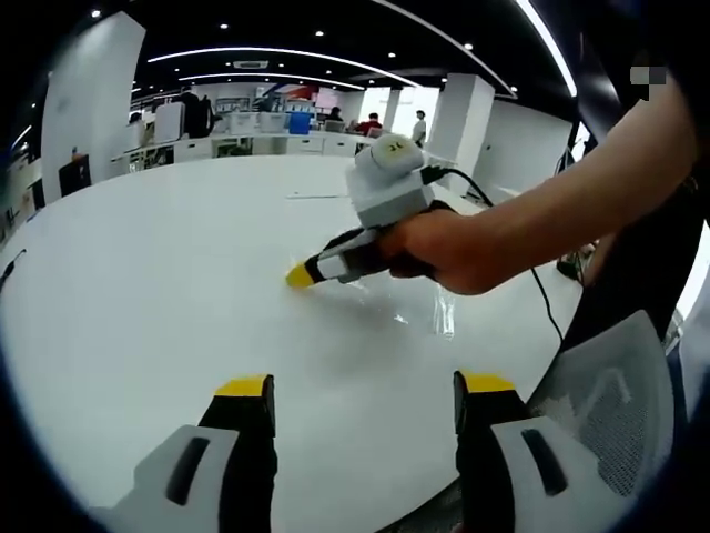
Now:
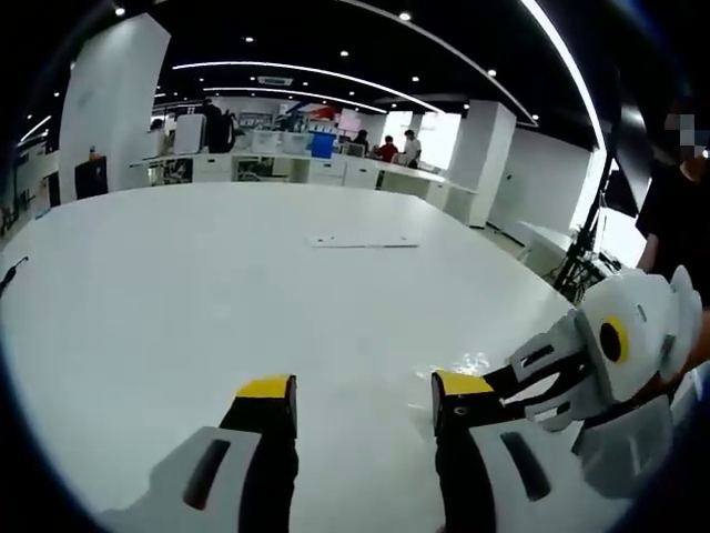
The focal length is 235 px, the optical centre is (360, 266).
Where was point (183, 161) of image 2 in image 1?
[163, 150]
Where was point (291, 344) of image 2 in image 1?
[267, 262]
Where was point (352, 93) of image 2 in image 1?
[329, 72]
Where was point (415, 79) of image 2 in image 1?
[391, 55]
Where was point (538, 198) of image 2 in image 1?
[519, 167]
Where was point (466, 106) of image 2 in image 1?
[444, 79]
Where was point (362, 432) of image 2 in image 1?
[325, 323]
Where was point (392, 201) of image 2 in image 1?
hidden
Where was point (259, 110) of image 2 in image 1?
[235, 95]
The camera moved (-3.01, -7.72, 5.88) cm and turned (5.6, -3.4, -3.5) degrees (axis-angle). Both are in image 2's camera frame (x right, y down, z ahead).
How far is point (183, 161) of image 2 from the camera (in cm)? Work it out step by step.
Match in image 1: (163, 150)
Lens distortion: too large to triangulate
Estimated depth ≈ 284.4 cm
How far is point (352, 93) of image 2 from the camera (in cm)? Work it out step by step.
Match in image 1: (329, 72)
Lens distortion: too large to triangulate
Estimated depth ≈ 581.6 cm
